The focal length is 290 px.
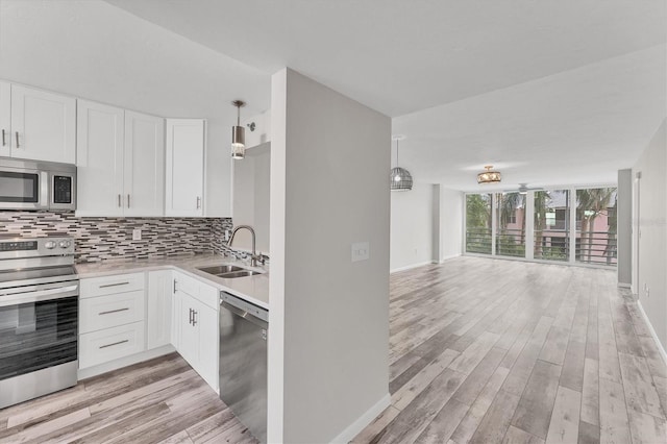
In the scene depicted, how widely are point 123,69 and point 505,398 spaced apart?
3.79 meters

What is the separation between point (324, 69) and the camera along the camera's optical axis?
153 cm

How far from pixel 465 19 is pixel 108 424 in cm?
308

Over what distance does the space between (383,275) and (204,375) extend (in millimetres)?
1635

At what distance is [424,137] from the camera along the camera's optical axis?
12.4 ft

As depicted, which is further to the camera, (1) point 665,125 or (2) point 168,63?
(1) point 665,125

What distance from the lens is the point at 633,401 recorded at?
2250 mm

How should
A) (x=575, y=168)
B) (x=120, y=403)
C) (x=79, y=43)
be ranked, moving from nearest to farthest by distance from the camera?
1. (x=79, y=43)
2. (x=120, y=403)
3. (x=575, y=168)

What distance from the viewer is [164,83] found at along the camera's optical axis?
7.47 feet

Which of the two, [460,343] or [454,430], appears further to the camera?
[460,343]

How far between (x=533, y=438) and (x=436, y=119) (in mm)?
2802

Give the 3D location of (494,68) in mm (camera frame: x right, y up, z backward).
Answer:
(830, 792, -1490)

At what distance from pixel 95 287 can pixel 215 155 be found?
167cm

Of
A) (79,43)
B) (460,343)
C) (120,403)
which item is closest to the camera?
(79,43)

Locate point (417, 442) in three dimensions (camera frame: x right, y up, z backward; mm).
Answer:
(536, -1407, -1847)

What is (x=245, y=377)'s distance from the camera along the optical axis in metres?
1.85

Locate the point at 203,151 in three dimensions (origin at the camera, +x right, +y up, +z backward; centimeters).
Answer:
(-142, 77, -317)

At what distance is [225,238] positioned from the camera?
3.58m

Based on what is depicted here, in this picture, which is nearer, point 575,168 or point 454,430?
point 454,430

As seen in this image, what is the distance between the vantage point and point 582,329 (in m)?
3.69

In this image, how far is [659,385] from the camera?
2.46 meters

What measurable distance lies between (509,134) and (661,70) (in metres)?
1.58

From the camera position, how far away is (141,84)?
7.53 feet
